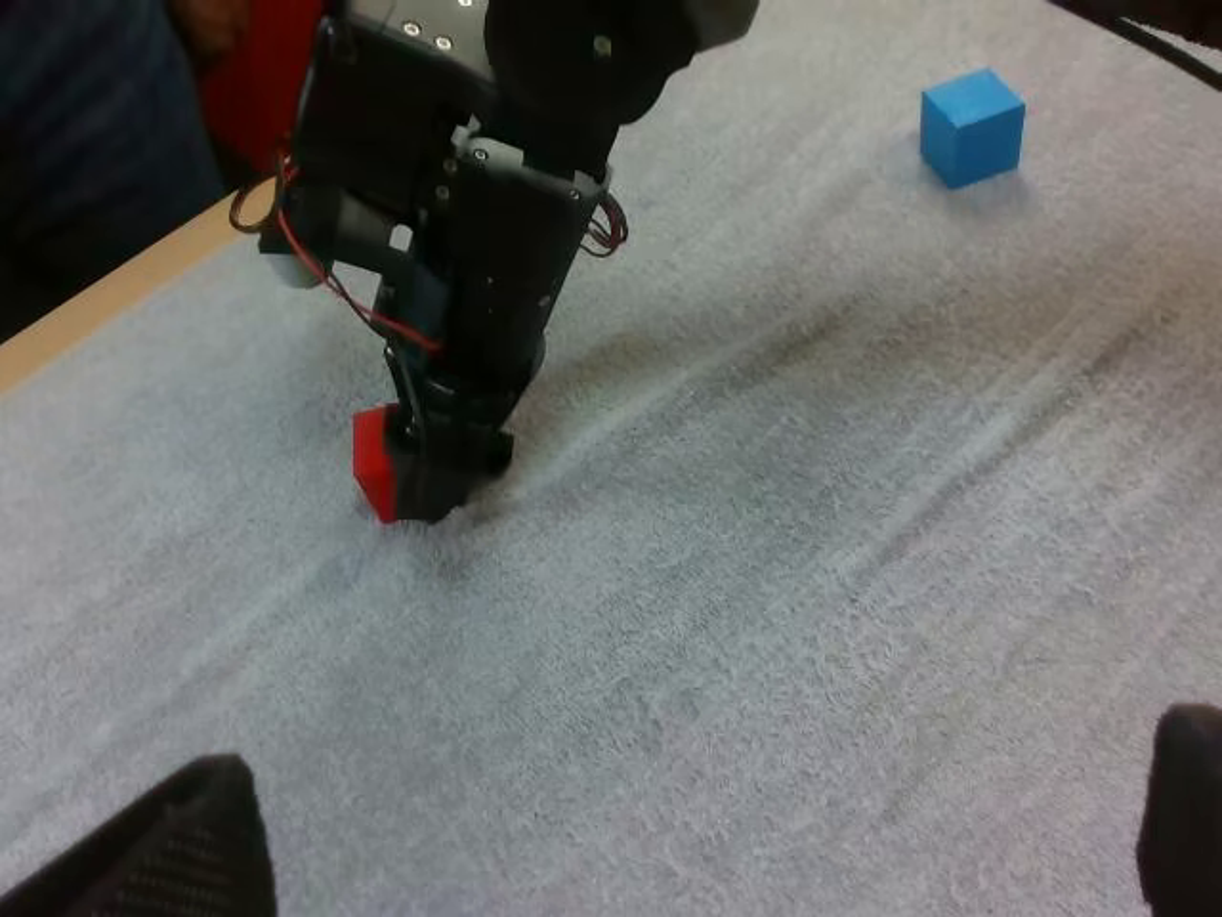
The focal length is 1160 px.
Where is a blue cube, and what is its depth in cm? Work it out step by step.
Pixel: (974, 115)
Edges: (921, 146), (1024, 110)
Span in the image = √((1024 − 921)² + (146 − 110)²) = 109 px
Real span ≈ 5.3 cm
Distance = focal length × real span ÷ span in the image = 1160 × 5.3 ÷ 109 = 56.4 cm
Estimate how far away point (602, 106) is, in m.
0.371
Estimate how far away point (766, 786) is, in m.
0.427
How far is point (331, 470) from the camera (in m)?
0.558
